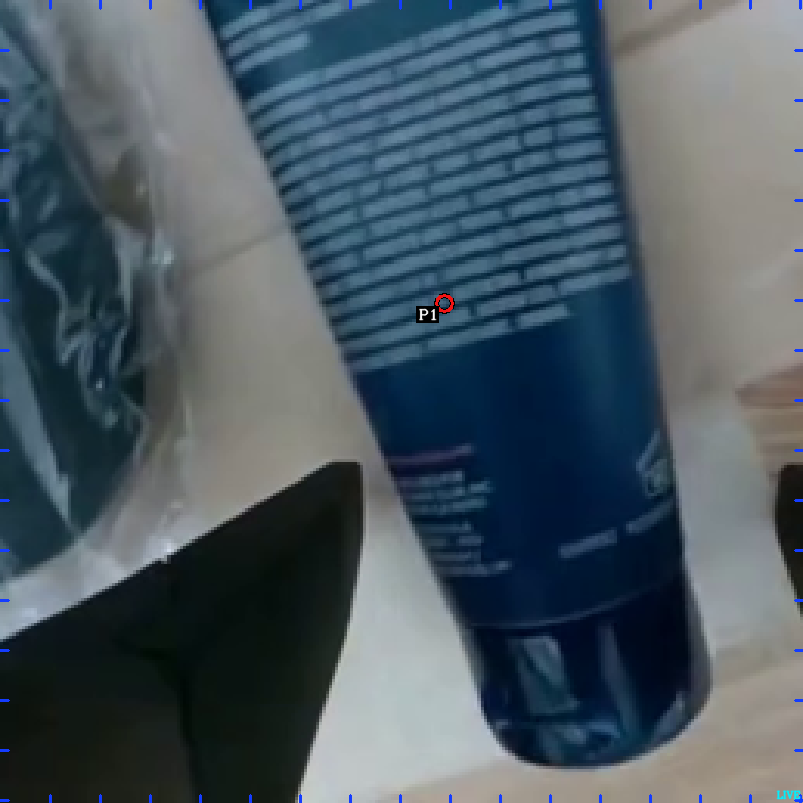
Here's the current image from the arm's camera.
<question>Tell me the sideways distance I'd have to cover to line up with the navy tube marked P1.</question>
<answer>Left by 0.6 inches</answer>
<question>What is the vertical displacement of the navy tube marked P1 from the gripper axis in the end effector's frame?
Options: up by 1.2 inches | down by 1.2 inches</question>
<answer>up by 1.2 inches</answer>
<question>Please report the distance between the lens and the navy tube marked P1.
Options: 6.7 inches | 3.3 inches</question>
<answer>3.3 inches</answer>
